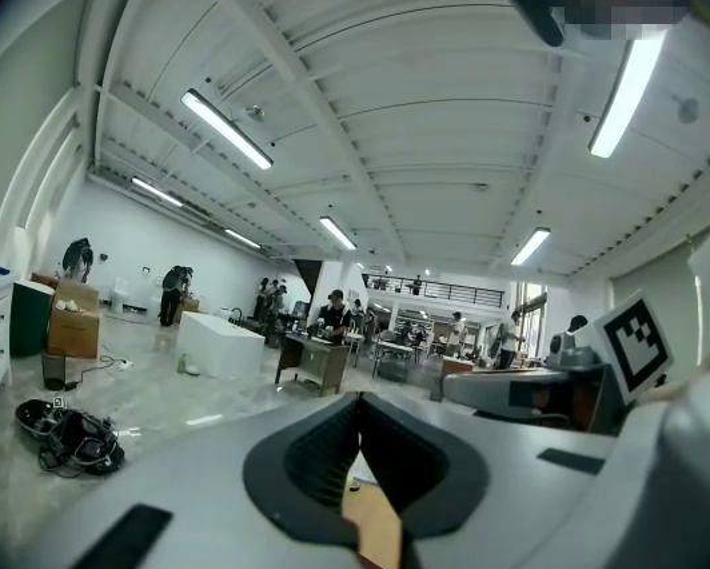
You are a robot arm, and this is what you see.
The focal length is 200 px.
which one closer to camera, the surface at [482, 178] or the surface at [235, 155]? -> The surface at [482, 178] is closer to the camera.
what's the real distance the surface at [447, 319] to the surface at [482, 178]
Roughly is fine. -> 4.2 metres or so.
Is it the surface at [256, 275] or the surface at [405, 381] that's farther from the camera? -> The surface at [256, 275] is deeper.
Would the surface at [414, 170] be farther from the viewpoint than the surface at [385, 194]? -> no
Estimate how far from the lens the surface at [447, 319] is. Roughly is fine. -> Close to 5.2 metres.
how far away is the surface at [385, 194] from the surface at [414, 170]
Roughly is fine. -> Around 0.6 metres.
